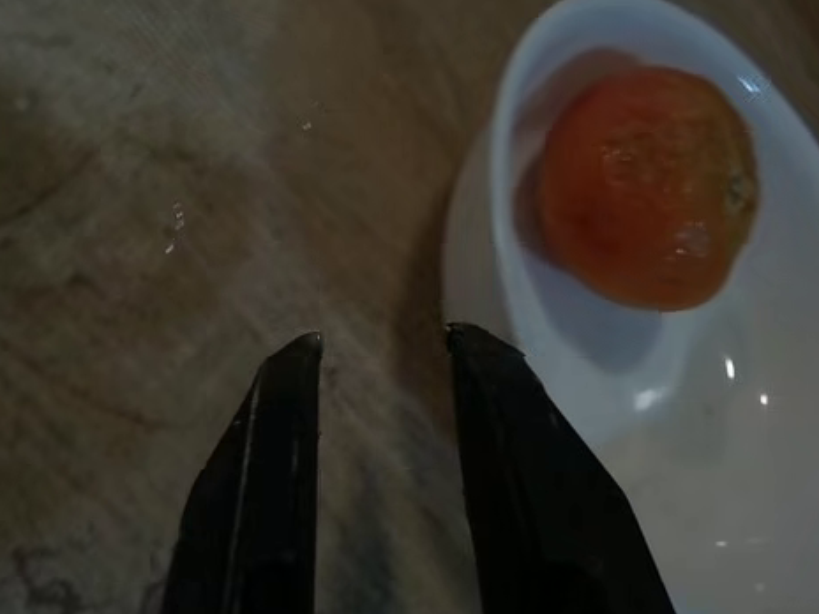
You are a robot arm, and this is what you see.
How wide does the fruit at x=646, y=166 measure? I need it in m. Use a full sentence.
The width across the fruit at x=646, y=166 works out to 0.052 m.

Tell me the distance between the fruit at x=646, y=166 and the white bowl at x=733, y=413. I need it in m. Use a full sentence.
The vector from the fruit at x=646, y=166 to the white bowl at x=733, y=413 has a length of 0.096 m.

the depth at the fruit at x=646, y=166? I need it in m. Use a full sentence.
Along the camera's viewing axis, the fruit at x=646, y=166 is 0.165 m out.

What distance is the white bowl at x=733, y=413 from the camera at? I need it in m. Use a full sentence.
The picture puts the white bowl at x=733, y=413 at a depth of 0.210 m.

